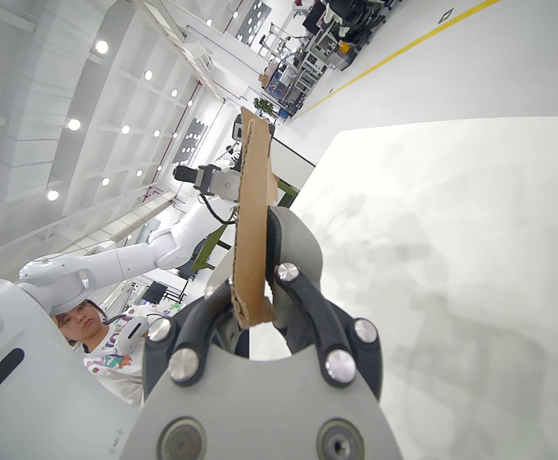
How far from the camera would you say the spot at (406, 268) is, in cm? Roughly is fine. 24cm
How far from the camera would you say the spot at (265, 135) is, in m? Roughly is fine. 0.11m
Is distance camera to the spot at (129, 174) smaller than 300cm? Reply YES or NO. NO
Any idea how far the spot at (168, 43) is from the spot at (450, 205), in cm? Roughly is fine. 602cm
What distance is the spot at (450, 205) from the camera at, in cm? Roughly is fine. 23cm
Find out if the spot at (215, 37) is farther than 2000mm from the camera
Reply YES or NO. YES
